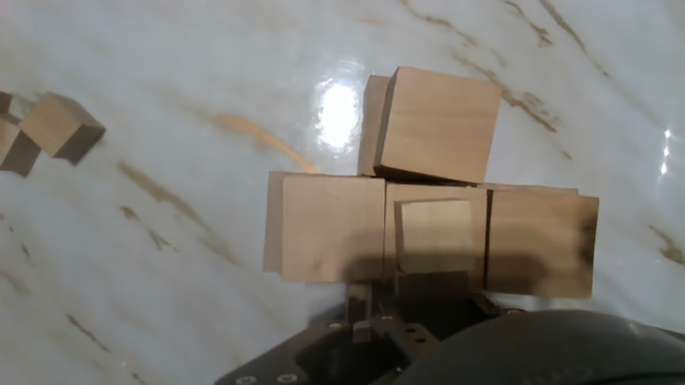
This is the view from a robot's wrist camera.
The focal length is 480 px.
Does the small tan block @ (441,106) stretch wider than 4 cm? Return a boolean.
True

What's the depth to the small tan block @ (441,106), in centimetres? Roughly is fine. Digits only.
23

